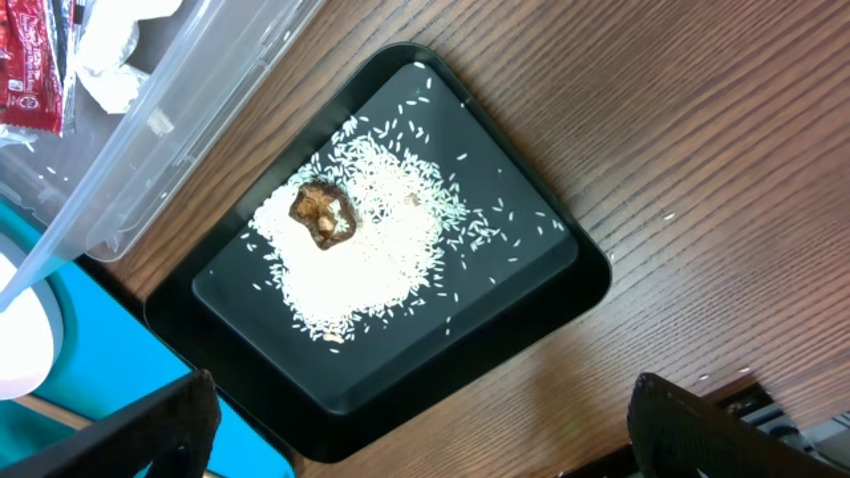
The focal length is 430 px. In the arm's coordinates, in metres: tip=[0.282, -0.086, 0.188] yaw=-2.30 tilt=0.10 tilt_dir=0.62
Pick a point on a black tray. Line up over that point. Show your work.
Black tray: pixel (323, 398)
Where the gripper would land: (454, 172)
Error right in the image: about -0.103 m
Error up in the image: about -0.197 m
Image right, in the arm's axes = (cos(yaw), sin(yaw)) = (cos(-2.30), sin(-2.30)) = (-0.666, -0.746)
Image up, in the arm's axes = (-sin(yaw), cos(yaw)) = (0.746, -0.666)
Move = error right * image right + error up * image up = -0.103 * (-0.666, -0.746) + (-0.197) * (0.746, -0.666) = (-0.078, 0.208) m
New position = tip + move = (0.282, -0.086) + (-0.078, 0.208) = (0.204, 0.122) m
Length of the move = sqrt((-0.078)^2 + 0.208^2) = 0.222 m
Lined up before the move (within 0.02 m)? 0.222 >= 0.02, so no
